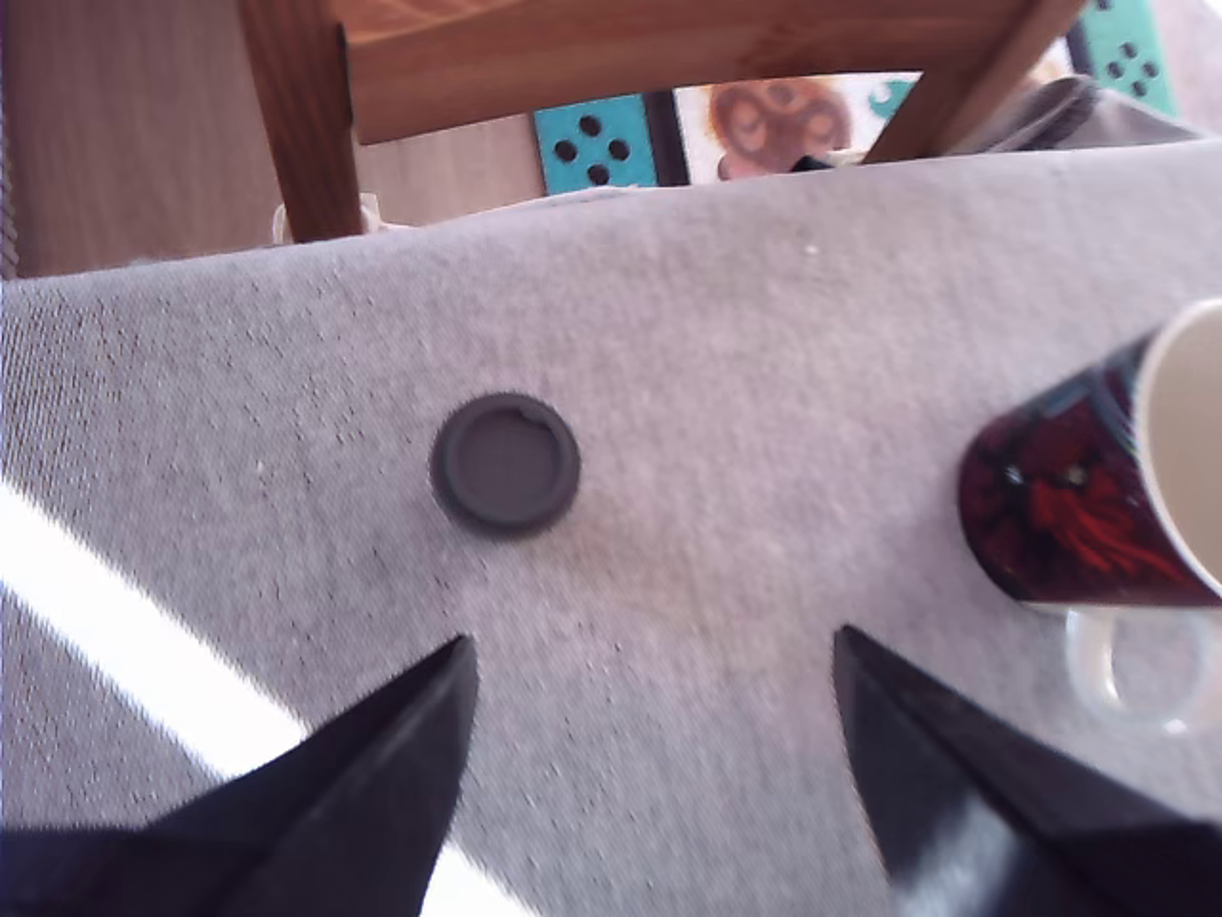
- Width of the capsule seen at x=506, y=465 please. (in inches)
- 1.3 inches
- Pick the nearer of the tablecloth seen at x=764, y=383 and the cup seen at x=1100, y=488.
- The cup
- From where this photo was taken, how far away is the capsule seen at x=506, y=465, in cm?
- 19.8 centimeters
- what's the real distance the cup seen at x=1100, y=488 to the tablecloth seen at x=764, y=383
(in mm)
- 95 millimeters
